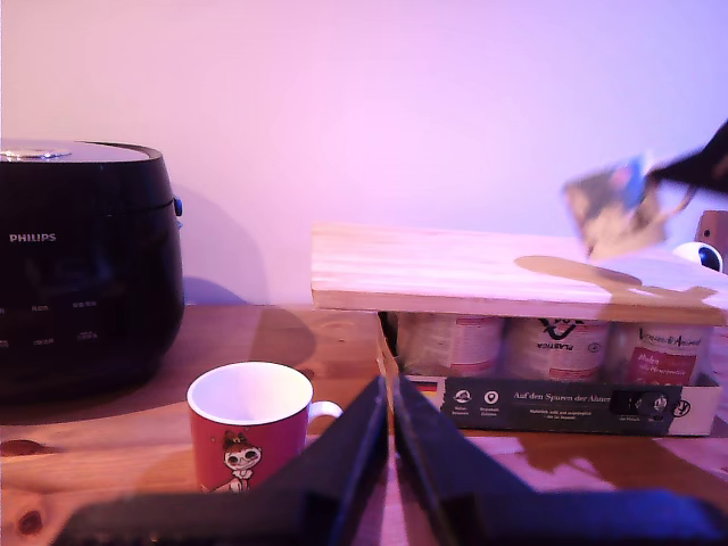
| proximity winner the spot at pixel [420, 356] vs the red mug at pixel [249, 431] | The red mug at pixel [249, 431] |
| depth to the spot at pixel [446, 243] | 61.0 cm |
| the shelf at pixel [455, 273] compared to the spot at pixel [167, 67], nearer | The shelf at pixel [455, 273] |
| the cup at pixel [615, 211] camera depth | 48.0 cm |
| deeper of the spot at pixel [147, 192] and the spot at pixel [14, 237] | The spot at pixel [147, 192] |
| the spot at pixel [471, 265] depth | 52.3 cm |
| direct distance the shelf at pixel [455, 273]–the spot at pixel [14, 237] | 36.2 cm |
